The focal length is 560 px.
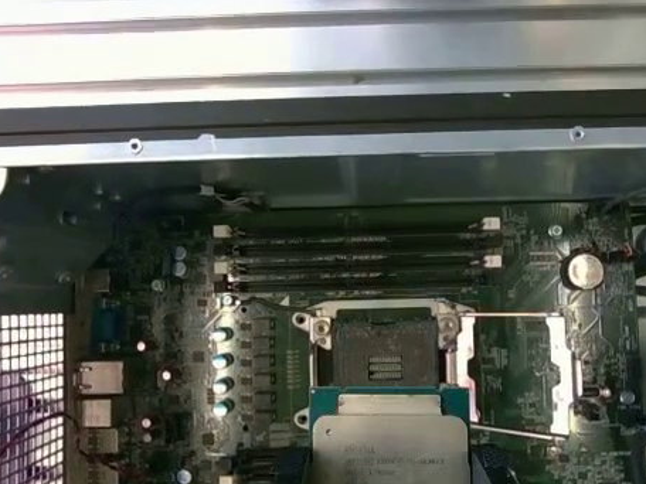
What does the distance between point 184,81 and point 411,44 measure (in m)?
0.14

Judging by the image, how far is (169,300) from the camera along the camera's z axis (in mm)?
326

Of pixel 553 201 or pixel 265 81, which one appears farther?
pixel 265 81

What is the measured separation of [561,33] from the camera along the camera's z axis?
1.130 ft

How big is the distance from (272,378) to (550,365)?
0.15 metres

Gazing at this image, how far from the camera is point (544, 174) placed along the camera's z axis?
254mm

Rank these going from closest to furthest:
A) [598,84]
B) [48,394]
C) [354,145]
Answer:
[354,145] < [48,394] < [598,84]

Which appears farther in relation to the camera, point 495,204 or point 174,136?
point 495,204

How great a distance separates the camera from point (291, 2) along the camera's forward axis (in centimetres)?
36.0

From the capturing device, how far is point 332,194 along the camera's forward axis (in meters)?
0.29

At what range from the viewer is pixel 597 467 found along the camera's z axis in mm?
298

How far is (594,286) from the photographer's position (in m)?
0.30

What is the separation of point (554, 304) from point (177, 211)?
0.719 feet

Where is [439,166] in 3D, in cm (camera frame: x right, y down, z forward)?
(4.9, -3.2, 23.6)

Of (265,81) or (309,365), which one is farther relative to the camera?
(265,81)

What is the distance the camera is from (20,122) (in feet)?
0.60

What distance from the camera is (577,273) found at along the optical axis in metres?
0.30

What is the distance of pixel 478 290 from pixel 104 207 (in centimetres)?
20.1

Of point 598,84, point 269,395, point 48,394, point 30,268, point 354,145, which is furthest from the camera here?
point 598,84

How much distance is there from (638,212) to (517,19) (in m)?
0.14

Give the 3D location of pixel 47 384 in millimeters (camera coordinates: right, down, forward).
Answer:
(-132, 68, 274)

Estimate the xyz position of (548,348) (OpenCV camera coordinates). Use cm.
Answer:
(12.1, 5.7, 29.3)
